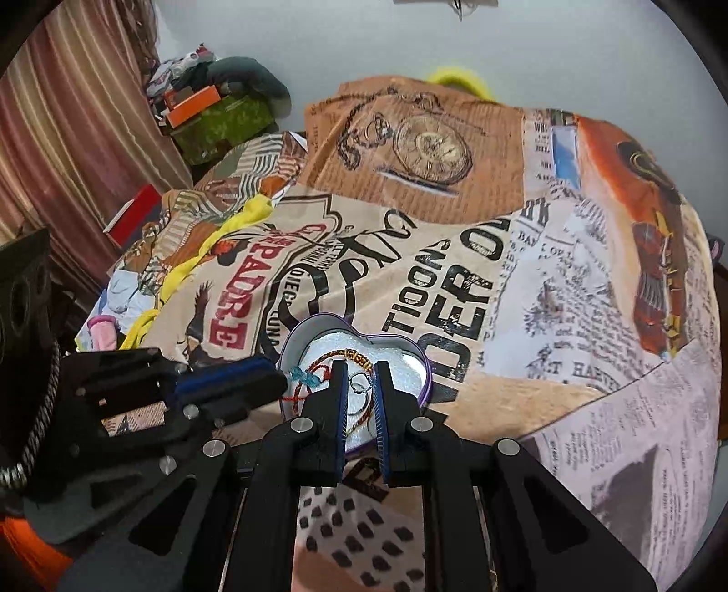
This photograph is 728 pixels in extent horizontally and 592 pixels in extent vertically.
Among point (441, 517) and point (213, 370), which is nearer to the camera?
point (441, 517)

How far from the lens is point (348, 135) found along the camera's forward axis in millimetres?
387

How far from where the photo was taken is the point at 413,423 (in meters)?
0.078

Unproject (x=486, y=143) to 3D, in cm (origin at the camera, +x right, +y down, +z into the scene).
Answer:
(22.6, -27.2, 39.1)

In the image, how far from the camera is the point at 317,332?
0.199 meters

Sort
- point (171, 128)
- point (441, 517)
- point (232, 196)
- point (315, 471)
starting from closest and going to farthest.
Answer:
point (441, 517) < point (315, 471) < point (232, 196) < point (171, 128)

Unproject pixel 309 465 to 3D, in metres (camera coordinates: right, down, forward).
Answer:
(-0.012, 0.044, 0.066)

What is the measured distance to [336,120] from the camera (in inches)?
15.49

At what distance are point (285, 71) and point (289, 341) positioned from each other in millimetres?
1569

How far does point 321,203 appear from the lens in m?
0.406

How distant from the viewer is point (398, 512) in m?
0.115

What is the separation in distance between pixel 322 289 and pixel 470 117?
17.63 inches

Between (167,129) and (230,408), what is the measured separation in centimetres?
170.8

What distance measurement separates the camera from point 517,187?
0.352 m

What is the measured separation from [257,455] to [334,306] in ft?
0.543

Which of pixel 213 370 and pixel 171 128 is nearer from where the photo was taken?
pixel 213 370

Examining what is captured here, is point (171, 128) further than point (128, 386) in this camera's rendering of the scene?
Yes

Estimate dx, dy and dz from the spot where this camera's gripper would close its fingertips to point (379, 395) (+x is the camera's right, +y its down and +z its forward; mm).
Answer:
(8, -3, -33)

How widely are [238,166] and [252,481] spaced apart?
40.18 inches

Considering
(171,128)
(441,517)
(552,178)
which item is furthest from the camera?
(171,128)

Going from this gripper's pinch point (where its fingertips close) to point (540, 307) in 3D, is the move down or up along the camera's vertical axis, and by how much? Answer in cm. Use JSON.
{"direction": "up", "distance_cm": 3.2}

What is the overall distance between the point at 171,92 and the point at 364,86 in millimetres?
1295

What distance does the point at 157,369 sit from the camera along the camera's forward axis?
113 mm

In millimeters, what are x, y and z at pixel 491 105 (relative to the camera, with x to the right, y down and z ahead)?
(284, -407, 430)

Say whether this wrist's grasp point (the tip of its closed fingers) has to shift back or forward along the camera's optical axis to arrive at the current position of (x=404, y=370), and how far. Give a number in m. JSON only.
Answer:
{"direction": "forward", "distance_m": 0.043}

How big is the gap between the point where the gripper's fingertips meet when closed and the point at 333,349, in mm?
63

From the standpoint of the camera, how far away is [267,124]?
1348 millimetres
